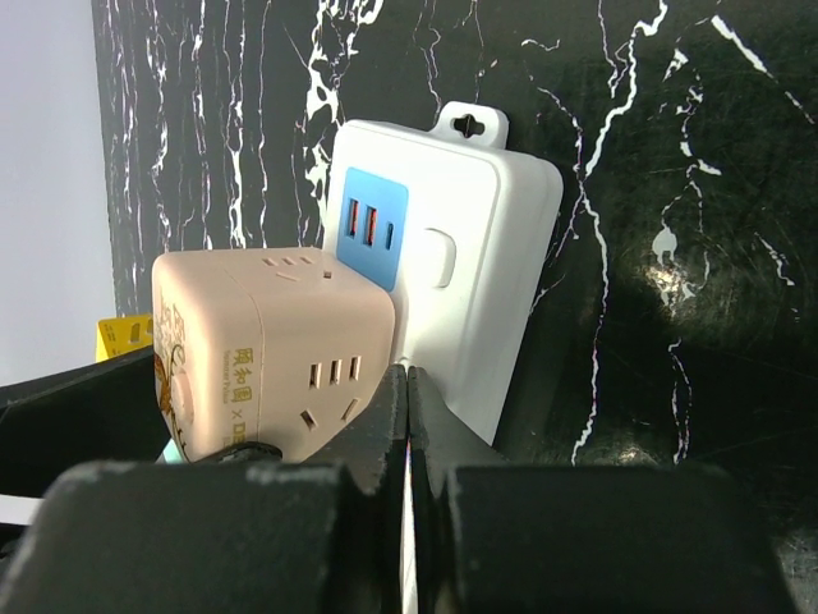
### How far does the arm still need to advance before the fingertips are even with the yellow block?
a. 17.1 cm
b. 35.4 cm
a.

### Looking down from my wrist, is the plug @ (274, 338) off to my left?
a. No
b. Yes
b.

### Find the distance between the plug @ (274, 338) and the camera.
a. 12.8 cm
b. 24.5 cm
a.

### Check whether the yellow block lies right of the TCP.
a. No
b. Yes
a.

